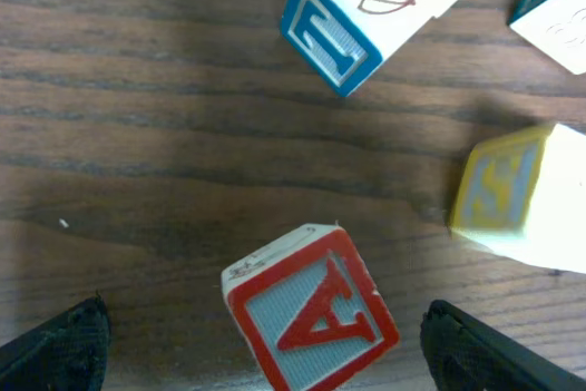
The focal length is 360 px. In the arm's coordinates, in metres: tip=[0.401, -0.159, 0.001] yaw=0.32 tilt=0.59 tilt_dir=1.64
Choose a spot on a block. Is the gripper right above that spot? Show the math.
Block: pixel (302, 296)
Going straight down, the gripper lands at: (263, 319)
Error right in the picture ≈ 0.005 m
Error up in the picture ≈ 0.009 m
Picture right, in the arm's axes = (cos(yaw), sin(yaw)) = (cos(0.32), sin(0.32)) = (0.949, 0.315)
Picture up, in the arm's axes = (-sin(yaw), cos(yaw)) = (-0.315, 0.949)
Move = error right × picture right + error up × picture up = 0.005 × (0.949, 0.315) + 0.009 × (-0.315, 0.949) = (0.002, 0.010) m
Goal = tip + move = (0.401, -0.159) + (0.002, 0.010) = (0.403, -0.149) m
Distance to move = √(0.002² + 0.010²) = 0.010 m
Lined up (within 0.02 m)? 0.010 < 0.02, so yes
